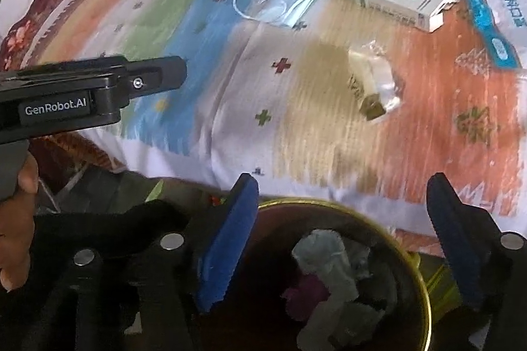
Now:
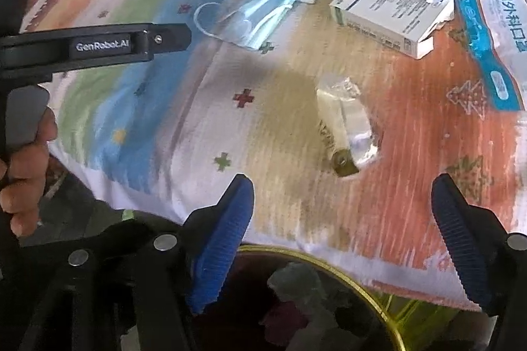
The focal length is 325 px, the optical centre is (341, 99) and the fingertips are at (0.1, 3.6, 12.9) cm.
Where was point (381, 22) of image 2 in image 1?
[399, 2]
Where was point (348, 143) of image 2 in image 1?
[376, 90]
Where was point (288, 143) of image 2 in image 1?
[322, 99]
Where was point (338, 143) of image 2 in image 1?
[368, 91]
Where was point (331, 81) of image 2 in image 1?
[359, 44]
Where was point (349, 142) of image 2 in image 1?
[377, 89]
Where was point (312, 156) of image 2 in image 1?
[344, 107]
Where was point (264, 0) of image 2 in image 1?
out of view
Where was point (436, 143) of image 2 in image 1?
[448, 97]
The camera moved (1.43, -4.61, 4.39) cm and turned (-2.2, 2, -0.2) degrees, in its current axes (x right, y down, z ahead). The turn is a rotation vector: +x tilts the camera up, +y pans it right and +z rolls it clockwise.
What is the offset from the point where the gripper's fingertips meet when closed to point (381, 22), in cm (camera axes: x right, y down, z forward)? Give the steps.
Match in image 1: (399, 2)
Lens distortion: too large to triangulate
Estimated depth ≈ 27.7 cm
Right of the camera ≈ 3.5 cm
Down from the camera ≈ -6.7 cm
From the fingertips = (right, down, depth) - fingertips = (3.5, -6.7, 27.7) - (0.1, 3.6, 12.9) = (3.4, -10.3, 14.8) cm
Between the fingers? no
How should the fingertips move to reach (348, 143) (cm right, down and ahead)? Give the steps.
Match in image 1: (376, 90)
Lens distortion: small
With the camera's turn undone = (376, 90) rotated by (2.2, -2, 0.2) degrees = (365, 78)
Parallax in y = 78 - 143 = -65 px
Pixels from centre = 78 - 99 = -21 px
Depth = (focal length × move down - pixels from centre × move ahead) / parallax = (325 × (-4.61) - (-21) × 4.39) / (-65) = (-1498.25 - (-92.19)) / (-65) = -1406.06 / (-65) = 21.6 cm
Right of the camera = (x - centre x) × depth / focal length = (348 - 341) × 21.6 / 325 = 0.5 cm
Down from the camera = (y - centre y) × depth / focal length = (143 - 99) × 21.6 / 325 = 2.9 cm
From the fingertips = (right, down, depth) - fingertips = (0.5, 2.9, 21.6) - (0.1, 3.6, 12.9) = (0.4, -0.7, 8.7) cm
Between the fingers? no
